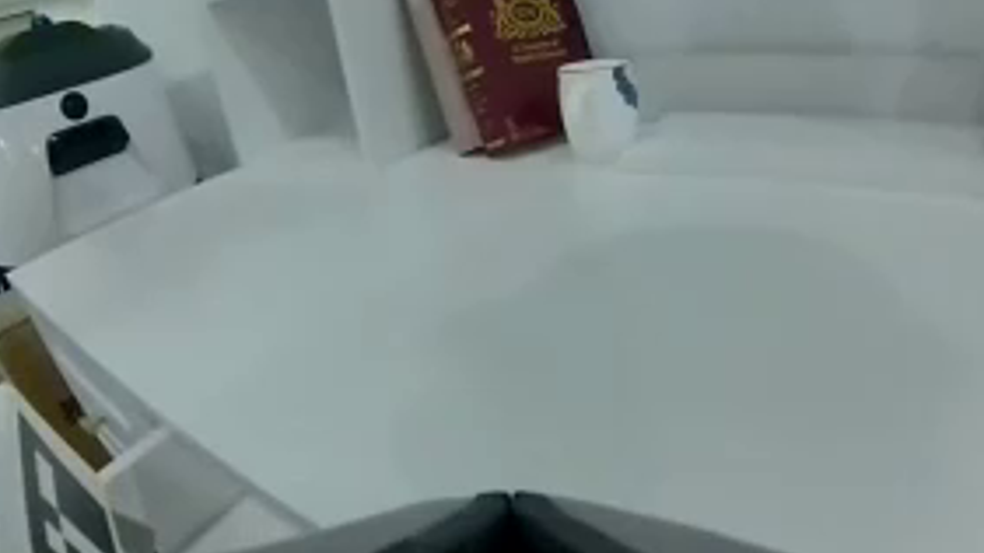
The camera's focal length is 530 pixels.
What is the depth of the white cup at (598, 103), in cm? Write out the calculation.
Real span ~ 8.9 cm
Endpoints: (598, 61), (598, 155)
Span in the image = 155 - 61 = 94 px
Depth = focal length * real span / span in the image = 530 * 8.9 / 94 = 50.2 cm
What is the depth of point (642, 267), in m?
0.319
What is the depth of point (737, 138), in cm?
52.2
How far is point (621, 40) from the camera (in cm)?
65.0
